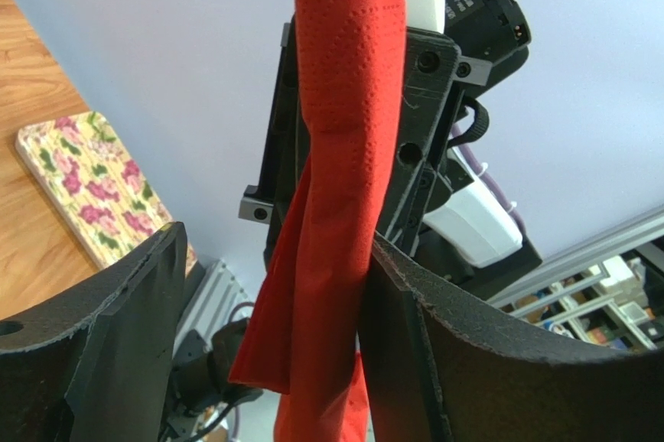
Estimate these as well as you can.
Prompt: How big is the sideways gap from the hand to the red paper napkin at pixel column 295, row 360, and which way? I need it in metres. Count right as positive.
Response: 0.008

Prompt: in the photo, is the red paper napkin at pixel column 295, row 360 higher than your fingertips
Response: no

